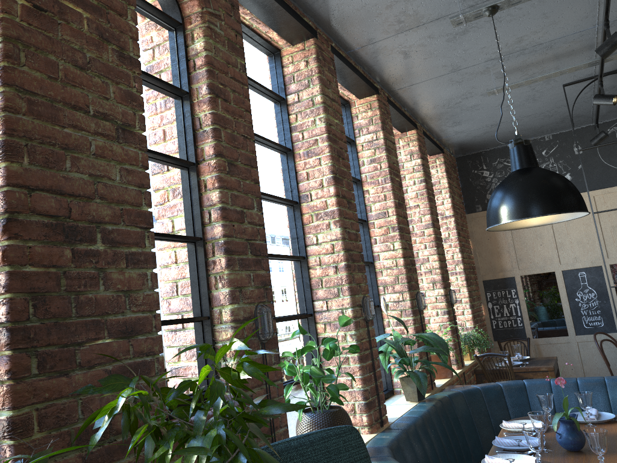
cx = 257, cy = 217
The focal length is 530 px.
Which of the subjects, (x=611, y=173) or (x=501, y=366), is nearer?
(x=501, y=366)

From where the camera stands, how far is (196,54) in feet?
7.35

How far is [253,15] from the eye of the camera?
304cm

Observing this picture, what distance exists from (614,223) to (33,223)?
22.0ft

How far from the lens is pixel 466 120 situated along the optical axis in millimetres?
5708

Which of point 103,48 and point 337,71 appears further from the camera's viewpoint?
point 337,71

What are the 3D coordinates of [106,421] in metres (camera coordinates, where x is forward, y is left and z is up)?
(1.07, 0.30, -0.41)

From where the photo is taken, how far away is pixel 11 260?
4.16 feet

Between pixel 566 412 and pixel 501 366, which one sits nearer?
pixel 566 412

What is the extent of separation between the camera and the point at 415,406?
11.5 ft

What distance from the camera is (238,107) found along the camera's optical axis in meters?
2.36

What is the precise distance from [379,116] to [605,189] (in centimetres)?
362

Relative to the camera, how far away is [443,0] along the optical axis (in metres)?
3.33

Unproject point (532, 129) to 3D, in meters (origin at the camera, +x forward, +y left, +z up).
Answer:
(6.30, -3.26, 1.05)

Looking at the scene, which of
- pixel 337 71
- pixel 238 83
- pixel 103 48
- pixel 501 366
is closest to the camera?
pixel 103 48

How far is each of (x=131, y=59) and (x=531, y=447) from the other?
2.44 meters

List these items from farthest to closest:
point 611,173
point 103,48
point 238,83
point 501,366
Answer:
point 611,173, point 501,366, point 238,83, point 103,48

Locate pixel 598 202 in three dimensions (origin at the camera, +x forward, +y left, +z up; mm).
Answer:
(6246, -3998, 183)

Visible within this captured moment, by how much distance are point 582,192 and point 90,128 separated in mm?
6486

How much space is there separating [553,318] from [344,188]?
177 inches

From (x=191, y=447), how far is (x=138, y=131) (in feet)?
3.50

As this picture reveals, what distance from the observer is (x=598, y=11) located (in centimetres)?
368

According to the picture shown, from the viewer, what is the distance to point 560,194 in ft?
9.09
